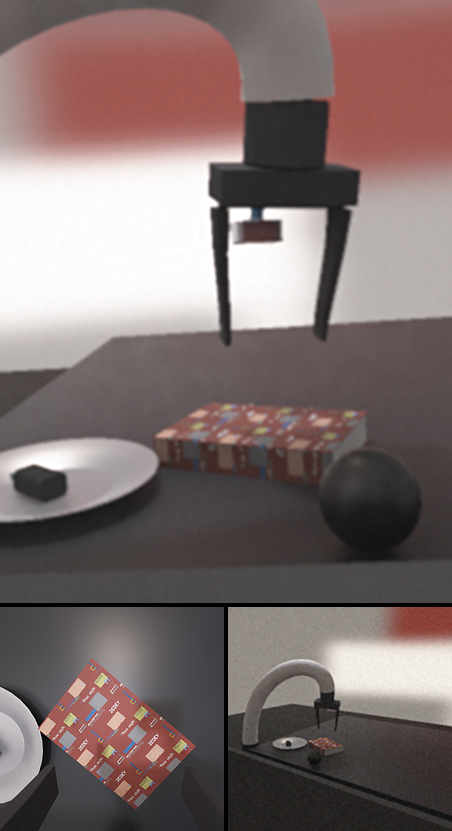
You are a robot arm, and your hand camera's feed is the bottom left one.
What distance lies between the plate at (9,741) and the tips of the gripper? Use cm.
Approx. 21.1cm.
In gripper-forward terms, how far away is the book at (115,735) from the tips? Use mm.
Approx. 84mm.
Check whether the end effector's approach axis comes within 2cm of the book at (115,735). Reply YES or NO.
YES.
